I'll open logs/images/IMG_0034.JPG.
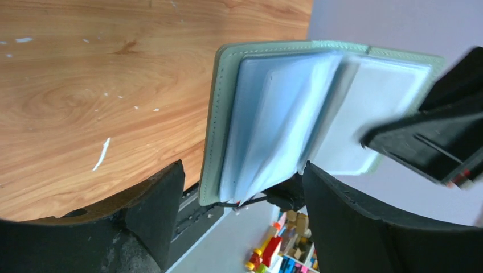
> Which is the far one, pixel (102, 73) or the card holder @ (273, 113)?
pixel (102, 73)
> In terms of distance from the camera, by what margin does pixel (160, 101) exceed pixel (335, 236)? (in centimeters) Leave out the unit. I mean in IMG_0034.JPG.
17.2
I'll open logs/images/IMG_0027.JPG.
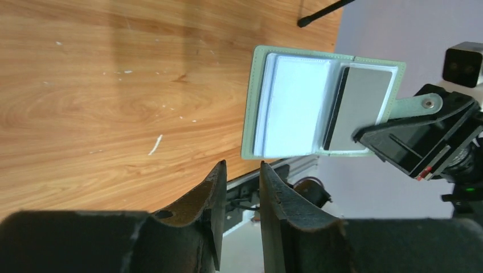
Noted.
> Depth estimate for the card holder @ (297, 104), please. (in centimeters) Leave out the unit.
22.3
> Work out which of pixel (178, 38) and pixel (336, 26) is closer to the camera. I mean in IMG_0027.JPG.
pixel (178, 38)
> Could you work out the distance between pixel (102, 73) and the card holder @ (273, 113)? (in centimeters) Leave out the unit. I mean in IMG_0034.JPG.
15.8
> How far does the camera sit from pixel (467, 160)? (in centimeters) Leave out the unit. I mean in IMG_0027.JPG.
29.3
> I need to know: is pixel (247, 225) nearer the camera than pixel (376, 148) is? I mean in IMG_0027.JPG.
Nope.
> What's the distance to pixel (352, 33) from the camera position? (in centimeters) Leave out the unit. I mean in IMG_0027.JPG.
69.3
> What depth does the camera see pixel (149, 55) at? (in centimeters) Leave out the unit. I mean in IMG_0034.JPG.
24.0
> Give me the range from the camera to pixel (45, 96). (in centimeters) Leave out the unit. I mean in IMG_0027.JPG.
23.9
